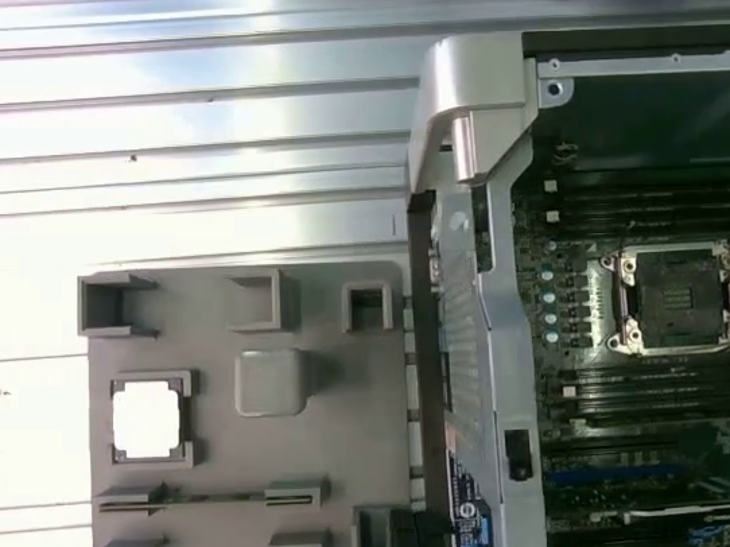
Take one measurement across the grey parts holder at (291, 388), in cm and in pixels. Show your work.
True size ≈ 21.7 cm
Edges: (90, 423), (406, 411)
Size in pixels = √((406 - 90)² + (423 - 411)²) = 316 px
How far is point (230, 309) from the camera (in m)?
0.368
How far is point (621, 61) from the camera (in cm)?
21.5
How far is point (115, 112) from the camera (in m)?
0.379
